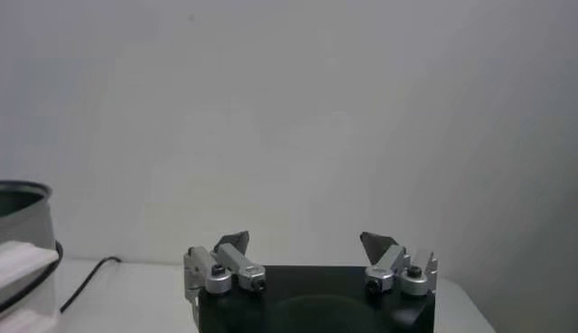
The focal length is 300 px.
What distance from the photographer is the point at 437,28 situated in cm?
45.7

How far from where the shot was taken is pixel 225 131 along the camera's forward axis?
1.753ft

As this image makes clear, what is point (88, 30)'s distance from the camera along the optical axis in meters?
0.535

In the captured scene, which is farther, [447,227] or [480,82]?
[447,227]

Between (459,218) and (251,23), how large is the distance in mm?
489

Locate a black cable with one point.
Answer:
(88,280)

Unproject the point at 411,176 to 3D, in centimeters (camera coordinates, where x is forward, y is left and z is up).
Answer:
(51.0, -20.6, -1.4)

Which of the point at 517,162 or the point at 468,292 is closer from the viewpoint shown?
the point at 517,162

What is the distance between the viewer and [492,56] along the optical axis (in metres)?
0.457

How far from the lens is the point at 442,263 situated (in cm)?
53.8

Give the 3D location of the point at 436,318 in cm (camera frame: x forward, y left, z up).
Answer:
(43.9, -21.6, -22.6)

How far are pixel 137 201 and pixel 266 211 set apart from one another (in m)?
0.262

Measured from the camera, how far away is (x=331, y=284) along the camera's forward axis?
15.1 centimetres

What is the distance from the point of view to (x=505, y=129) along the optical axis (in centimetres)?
47.7

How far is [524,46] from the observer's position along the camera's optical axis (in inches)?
17.68

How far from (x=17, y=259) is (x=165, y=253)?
15.31 inches

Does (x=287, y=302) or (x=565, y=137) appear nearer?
(x=287, y=302)

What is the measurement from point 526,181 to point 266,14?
20.23 inches
